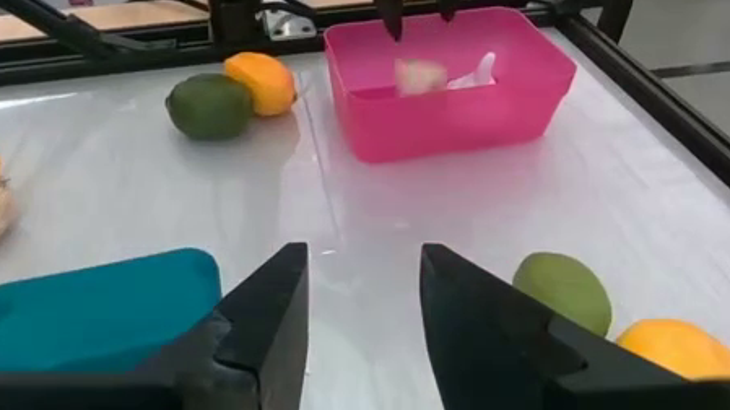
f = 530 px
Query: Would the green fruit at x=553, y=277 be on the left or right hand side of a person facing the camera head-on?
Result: Left.
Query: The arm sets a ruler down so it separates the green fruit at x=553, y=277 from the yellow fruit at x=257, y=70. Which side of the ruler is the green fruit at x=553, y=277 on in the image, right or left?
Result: Right.
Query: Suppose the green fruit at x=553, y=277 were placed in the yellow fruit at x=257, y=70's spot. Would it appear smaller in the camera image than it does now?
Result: Yes.
